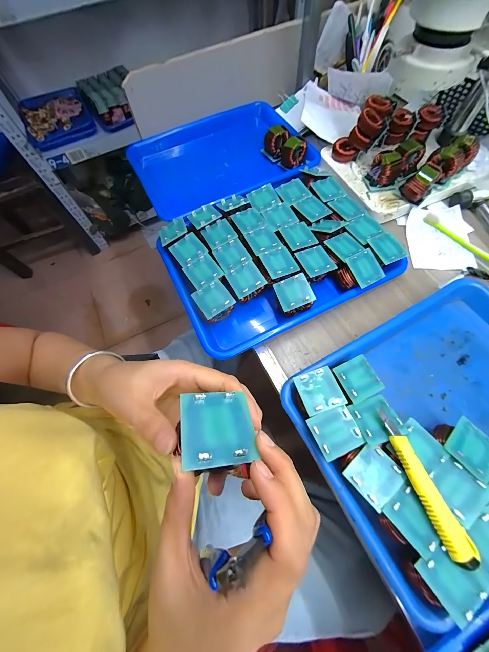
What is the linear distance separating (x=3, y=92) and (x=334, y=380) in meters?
1.740

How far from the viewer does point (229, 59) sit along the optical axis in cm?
50.7

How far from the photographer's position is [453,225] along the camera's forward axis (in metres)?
0.427

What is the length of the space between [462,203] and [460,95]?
8.30 inches

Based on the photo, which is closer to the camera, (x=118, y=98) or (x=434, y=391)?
(x=434, y=391)

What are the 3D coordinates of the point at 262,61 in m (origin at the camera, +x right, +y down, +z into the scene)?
(0.040, -0.567, 0.535)

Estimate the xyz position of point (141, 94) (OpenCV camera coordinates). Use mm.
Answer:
(-217, -487, 527)

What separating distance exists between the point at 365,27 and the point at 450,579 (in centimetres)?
90.1

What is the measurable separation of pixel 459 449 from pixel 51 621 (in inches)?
13.88

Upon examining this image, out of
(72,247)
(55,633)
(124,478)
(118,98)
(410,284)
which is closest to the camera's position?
(55,633)

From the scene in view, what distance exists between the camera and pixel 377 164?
42.4cm

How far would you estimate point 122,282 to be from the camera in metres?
1.486

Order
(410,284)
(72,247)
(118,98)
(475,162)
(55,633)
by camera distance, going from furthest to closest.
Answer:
1. (72,247)
2. (118,98)
3. (475,162)
4. (410,284)
5. (55,633)

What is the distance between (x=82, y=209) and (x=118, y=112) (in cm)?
45.7

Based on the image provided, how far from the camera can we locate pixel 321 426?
0.269 metres

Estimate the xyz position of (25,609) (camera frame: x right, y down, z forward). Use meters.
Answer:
(-0.132, 0.171, 0.151)

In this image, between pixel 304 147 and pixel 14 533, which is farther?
pixel 304 147

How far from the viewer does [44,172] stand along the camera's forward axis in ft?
3.441

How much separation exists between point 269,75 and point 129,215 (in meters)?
1.047

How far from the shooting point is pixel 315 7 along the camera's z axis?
48.0cm

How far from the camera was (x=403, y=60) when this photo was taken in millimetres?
311

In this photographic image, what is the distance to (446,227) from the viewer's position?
0.422 metres
